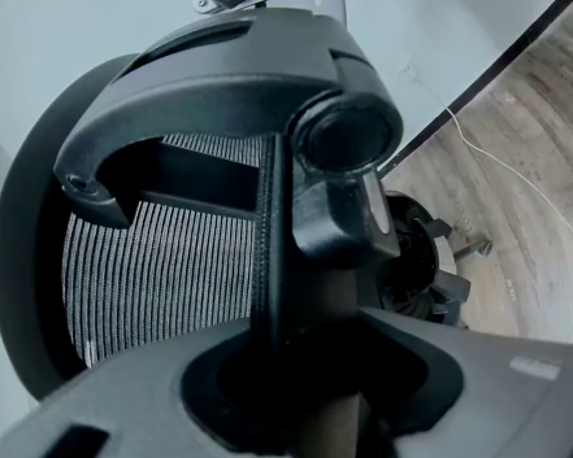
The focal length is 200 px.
Is point 483,262 less than 100 centimeters out from the lens?
A) Yes B) No
A
Is point 196,179 less than 6 centimeters out from the lens?
A) Yes B) No
B
Is point 417,52 less than 100 centimeters out from the lens?
A) Yes B) No
A
Is point 215,201 less than 7 centimeters out from the lens?
A) No B) Yes
A
Is point 230,70 less than 2 centimeters out from the lens?
A) Yes B) No
B
